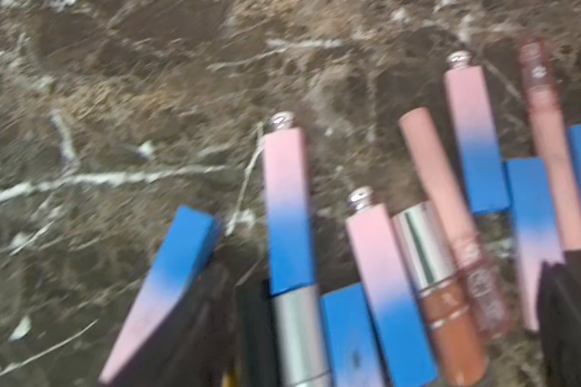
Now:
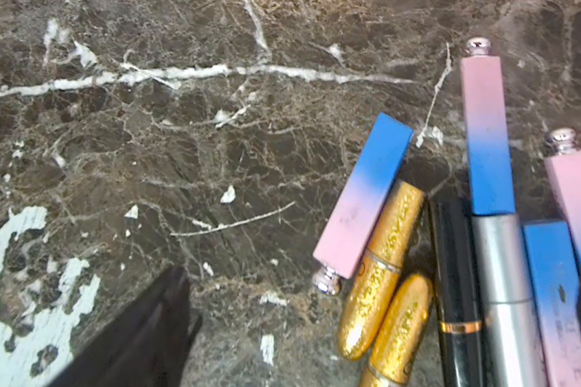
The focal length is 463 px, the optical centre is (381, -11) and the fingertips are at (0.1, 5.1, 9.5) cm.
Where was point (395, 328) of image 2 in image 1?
out of view
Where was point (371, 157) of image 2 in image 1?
[167, 255]
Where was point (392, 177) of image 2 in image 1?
[190, 272]
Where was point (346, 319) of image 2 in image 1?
out of view
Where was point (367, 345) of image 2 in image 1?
out of view
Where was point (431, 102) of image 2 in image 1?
[242, 185]
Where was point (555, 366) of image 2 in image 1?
out of view
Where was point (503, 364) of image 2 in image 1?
out of view
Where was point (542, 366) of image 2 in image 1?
out of view
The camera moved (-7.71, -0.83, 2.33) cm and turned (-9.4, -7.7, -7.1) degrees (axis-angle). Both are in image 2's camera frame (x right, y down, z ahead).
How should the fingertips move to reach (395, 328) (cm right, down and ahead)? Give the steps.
In image 1: out of view, so can't triangulate
Depth by eye ≈ 20.6 cm
Right of the camera ≈ 0.6 cm
Down from the camera ≈ 14.1 cm
From the fingertips = (right, down, depth) - fingertips = (0.6, 14.1, 20.6) - (0.1, 5.1, 9.5) = (0.5, 9.0, 11.1) cm
If I closed now, would that point be between the fingertips? no
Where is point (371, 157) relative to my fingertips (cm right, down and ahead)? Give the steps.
In image 1: (167, 255)
Lens distortion: small
Corrected for the turn = (167, 255) rotated by (9.4, 7.7, 7.1) degrees = (227, 131)
Disparity in x = 227 - 371 = -144 px
Pixels from centre = 227 - 381 = -154 px
Depth = (focal length · move right - pixels from centre · move ahead) / disparity = (463 · (-7.71) - (-154) · 2.33) / (-144) = (-3569.73 - (-358.82)) / (-144) = -3210.91 / (-144) = 22.3 cm
Right of the camera ≈ -0.5 cm
Down from the camera ≈ 7.5 cm
From the fingertips = (right, down, depth) - fingertips = (-0.5, 7.5, 22.3) - (0.1, 5.1, 9.5) = (-0.6, 2.4, 12.8) cm
If I closed now, would that point be between the fingertips? no
